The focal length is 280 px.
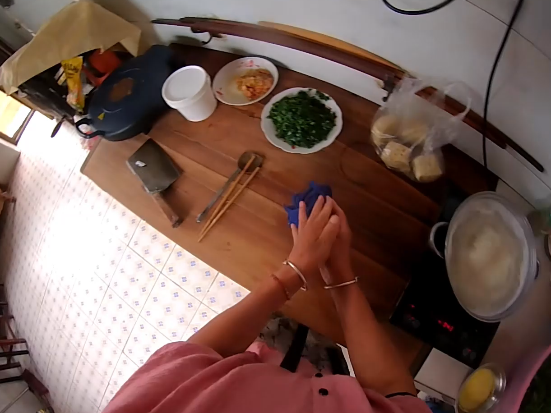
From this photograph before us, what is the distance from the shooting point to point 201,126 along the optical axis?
76.3 cm

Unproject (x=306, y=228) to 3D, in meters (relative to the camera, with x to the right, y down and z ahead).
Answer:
(0.048, 0.035, 0.436)

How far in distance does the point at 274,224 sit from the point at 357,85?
17.17 inches

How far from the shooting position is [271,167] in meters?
0.698

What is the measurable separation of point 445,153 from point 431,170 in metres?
0.073

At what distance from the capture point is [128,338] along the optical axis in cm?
143.5

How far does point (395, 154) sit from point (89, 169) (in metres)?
0.950

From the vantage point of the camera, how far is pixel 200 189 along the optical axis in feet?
2.307

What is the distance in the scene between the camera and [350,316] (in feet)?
1.303

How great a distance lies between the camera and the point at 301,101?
66.1cm

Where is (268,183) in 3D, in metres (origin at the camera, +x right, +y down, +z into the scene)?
(-0.018, -0.057, 0.688)

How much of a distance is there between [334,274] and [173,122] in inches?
26.30

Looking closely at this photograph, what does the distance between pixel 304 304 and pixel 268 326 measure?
0.160 metres

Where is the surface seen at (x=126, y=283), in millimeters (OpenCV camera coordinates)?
(-930, 465, 1515)

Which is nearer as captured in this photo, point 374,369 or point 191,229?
point 374,369

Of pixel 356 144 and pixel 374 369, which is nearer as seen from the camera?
pixel 374 369

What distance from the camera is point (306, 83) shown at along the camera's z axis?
0.744m

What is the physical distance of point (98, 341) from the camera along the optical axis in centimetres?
145.9

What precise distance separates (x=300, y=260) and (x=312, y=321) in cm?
27.3

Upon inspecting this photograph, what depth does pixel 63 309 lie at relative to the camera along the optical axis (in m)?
1.551
